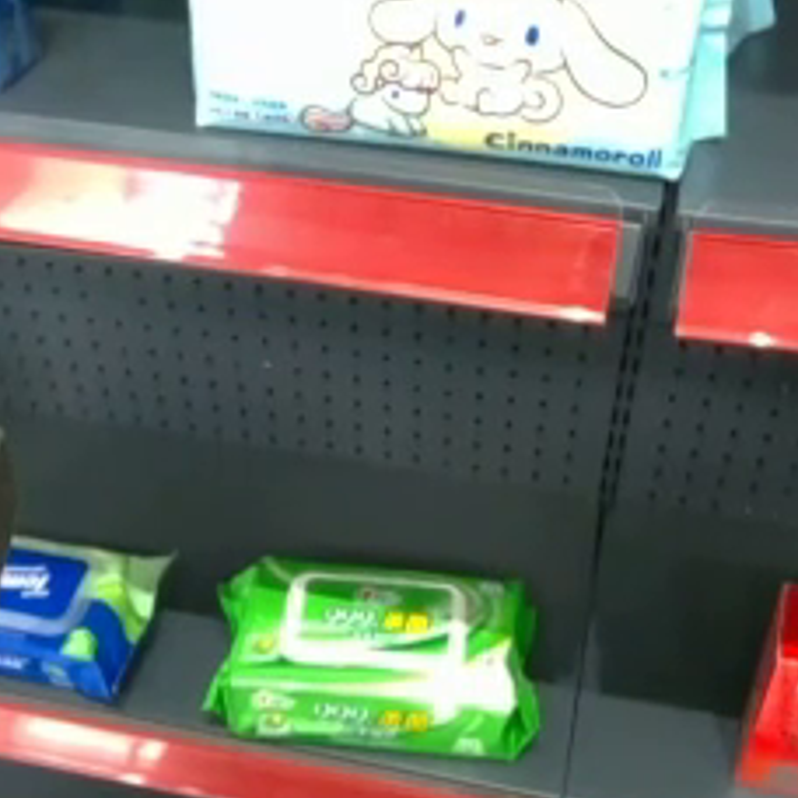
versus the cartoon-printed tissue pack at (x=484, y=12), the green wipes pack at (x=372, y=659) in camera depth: farther
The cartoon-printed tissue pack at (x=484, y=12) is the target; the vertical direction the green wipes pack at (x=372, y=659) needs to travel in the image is up.
